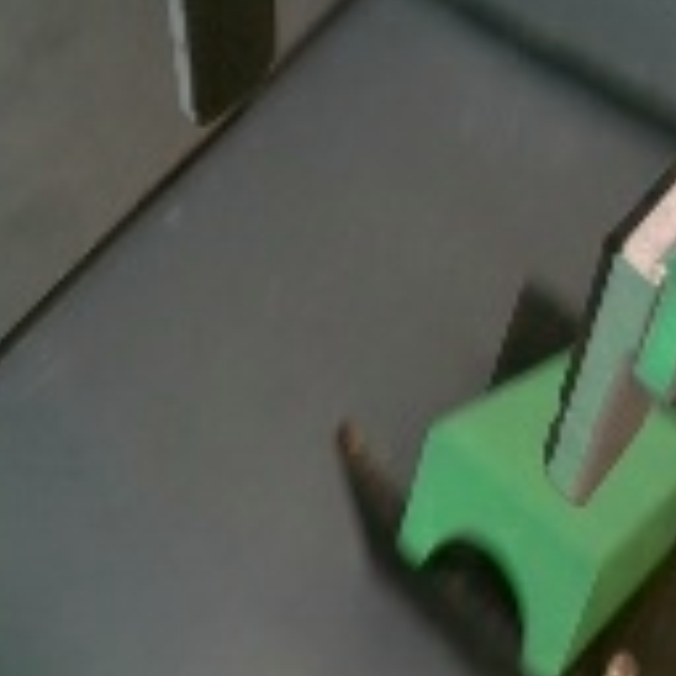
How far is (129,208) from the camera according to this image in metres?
0.452

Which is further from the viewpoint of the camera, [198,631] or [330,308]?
[330,308]

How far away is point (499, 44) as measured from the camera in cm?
47.0

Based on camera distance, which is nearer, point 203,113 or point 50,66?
point 203,113

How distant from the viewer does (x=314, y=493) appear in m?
0.358

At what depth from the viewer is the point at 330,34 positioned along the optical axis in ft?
1.648

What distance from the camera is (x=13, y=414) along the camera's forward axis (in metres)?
0.411

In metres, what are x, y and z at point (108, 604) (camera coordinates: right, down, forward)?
(-0.099, 0.087, 0.352)

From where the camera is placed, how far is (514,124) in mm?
439

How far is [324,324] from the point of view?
0.401 meters

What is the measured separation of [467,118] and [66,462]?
0.803ft

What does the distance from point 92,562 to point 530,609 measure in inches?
8.20

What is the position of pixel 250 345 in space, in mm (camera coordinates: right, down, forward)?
(-42, 3, 404)

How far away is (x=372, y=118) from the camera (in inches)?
18.17

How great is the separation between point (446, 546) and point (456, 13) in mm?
287

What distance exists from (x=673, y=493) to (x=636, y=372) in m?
0.172

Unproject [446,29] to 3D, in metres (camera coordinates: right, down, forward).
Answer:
(0.062, -0.133, 0.485)

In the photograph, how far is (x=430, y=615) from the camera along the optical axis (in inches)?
11.99

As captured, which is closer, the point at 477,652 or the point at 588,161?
the point at 477,652

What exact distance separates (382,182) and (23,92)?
0.620ft

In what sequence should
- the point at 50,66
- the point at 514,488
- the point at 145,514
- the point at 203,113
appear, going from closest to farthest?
the point at 203,113, the point at 514,488, the point at 145,514, the point at 50,66

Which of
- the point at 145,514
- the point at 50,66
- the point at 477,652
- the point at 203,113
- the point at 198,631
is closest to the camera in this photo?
the point at 203,113

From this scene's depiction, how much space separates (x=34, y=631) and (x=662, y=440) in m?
0.263
